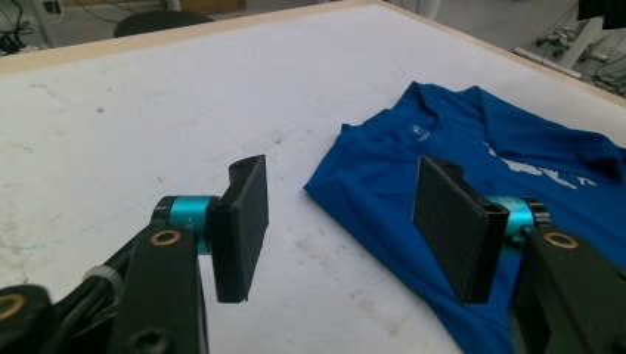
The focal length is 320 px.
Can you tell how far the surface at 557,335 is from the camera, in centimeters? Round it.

6 centimetres

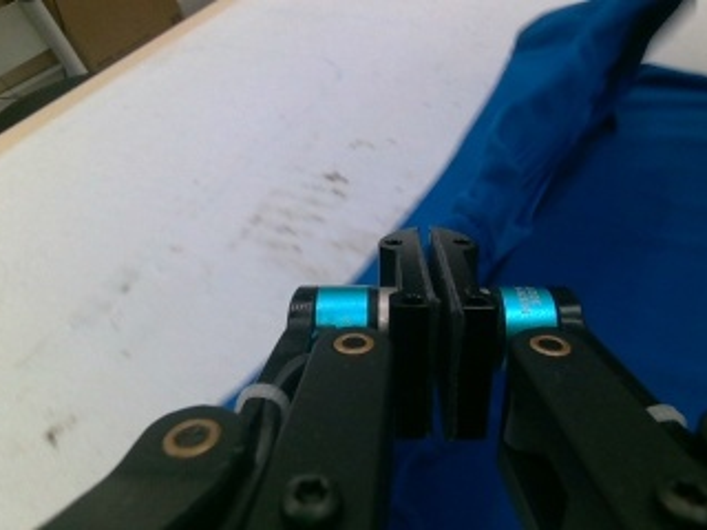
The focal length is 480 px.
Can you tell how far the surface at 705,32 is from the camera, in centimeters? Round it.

31 centimetres

